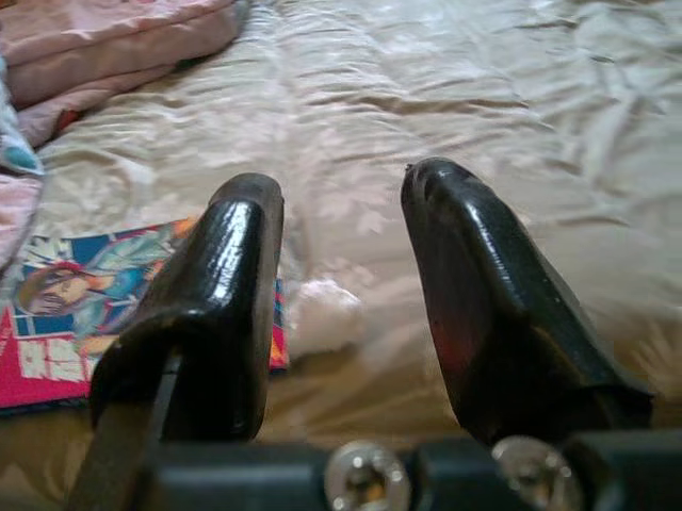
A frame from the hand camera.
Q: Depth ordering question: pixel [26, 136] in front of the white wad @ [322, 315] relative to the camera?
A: no
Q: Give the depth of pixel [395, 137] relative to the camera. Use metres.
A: It's about 0.453 metres away.
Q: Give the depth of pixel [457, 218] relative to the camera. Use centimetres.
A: Depth: 7.1 centimetres.
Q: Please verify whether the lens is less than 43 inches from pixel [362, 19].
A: yes
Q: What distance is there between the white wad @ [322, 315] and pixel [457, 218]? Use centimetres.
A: That's roughly 23.2 centimetres.
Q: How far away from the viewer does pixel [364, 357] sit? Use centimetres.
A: Close to 28.3 centimetres.
